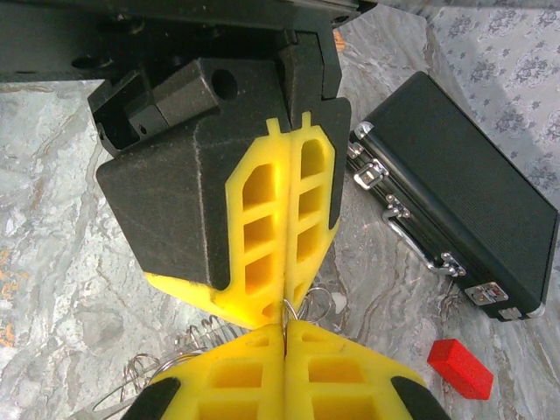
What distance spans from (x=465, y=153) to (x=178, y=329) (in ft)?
1.316

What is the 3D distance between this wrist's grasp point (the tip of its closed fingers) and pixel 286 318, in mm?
10

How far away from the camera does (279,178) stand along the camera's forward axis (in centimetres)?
8.3

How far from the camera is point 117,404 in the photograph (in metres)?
0.244

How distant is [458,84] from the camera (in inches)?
26.91

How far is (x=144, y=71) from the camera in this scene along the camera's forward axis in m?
0.076

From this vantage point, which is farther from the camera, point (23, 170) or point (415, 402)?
point (23, 170)

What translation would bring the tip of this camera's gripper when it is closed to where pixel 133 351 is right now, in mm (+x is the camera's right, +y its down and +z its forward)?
(-115, 73, 168)

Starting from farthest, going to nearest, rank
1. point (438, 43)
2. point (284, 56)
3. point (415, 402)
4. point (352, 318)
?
point (438, 43)
point (352, 318)
point (284, 56)
point (415, 402)

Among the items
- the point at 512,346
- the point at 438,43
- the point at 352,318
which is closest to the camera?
the point at 352,318

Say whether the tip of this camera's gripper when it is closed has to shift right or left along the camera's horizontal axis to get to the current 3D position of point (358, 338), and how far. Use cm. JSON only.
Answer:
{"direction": "right", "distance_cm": 7.7}

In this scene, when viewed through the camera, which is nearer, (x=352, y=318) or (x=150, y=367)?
(x=150, y=367)

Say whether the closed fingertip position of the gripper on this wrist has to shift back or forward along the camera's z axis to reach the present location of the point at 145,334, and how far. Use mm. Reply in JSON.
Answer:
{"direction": "forward", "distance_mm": 176}

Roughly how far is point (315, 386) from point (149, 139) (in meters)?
0.066

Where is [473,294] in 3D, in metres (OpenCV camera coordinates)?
(0.229, 0.100, 0.403)

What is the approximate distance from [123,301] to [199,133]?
253 millimetres

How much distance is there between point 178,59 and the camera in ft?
0.241

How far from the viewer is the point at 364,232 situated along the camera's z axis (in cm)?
40.7

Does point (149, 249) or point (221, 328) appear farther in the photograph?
point (221, 328)

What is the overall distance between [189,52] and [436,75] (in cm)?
68.1

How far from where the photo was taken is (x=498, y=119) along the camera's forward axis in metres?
0.627

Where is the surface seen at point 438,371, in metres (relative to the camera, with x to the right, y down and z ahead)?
(0.170, 0.174, 0.366)

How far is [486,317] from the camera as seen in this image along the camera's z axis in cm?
43.5

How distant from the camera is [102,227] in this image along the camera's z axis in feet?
0.945

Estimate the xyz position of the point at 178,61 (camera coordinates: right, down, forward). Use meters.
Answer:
(-0.022, -0.032, 0.074)

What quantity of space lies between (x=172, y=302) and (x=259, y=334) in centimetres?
22.7

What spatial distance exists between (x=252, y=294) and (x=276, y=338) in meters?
0.013
